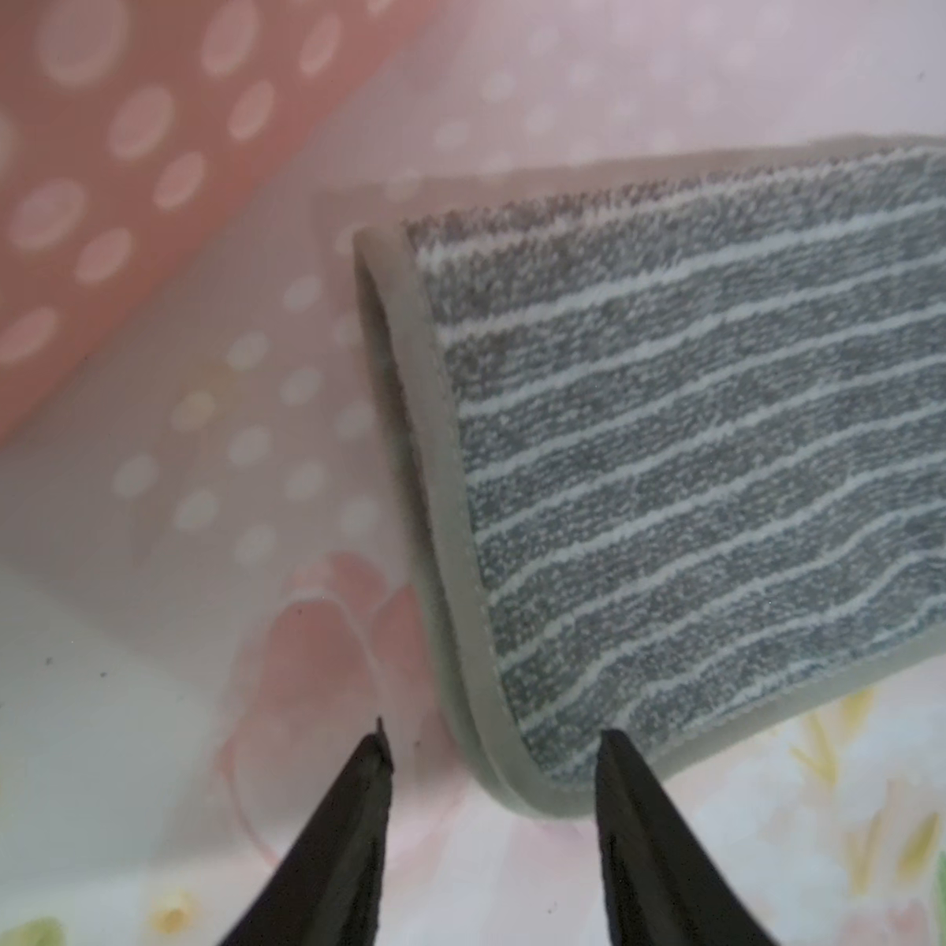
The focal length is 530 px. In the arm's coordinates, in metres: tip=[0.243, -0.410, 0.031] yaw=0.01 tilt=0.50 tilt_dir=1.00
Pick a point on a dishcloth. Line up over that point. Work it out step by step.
Dishcloth: pixel (784, 418)
Where the gripper would land: (468, 705)
Gap right in the picture ≈ 0.081 m
Gap up in the picture ≈ 0.057 m
Picture right, in the arm's axes = (cos(yaw), sin(yaw)) = (cos(0.01), sin(0.01)) = (1.000, 0.010)
Picture up, in the arm's axes = (-sin(yaw), cos(yaw)) = (-0.010, 1.000)
Move = gap right × picture right + gap up × picture up = 0.081 × (1.000, 0.010) + 0.057 × (-0.010, 1.000) = (0.080, 0.058) m
New position = tip + move = (0.243, -0.410) + (0.080, 0.058) = (0.323, -0.352) m
Length of the move = √(0.080² + 0.058²) = 0.099 m
Lined up to begin with (within 0.02 m)? 0.099 ≥ 0.02, so no
